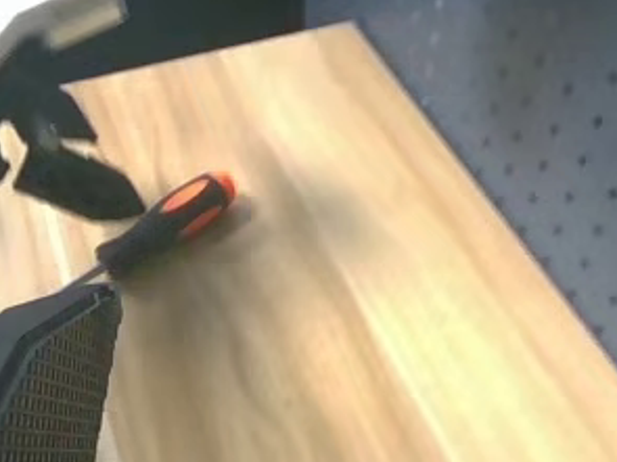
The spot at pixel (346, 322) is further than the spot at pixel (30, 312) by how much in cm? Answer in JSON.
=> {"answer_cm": 33.3}
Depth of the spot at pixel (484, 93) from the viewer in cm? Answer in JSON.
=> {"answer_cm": 45.7}
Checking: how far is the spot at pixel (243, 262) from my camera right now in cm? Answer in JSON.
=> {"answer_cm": 44.9}
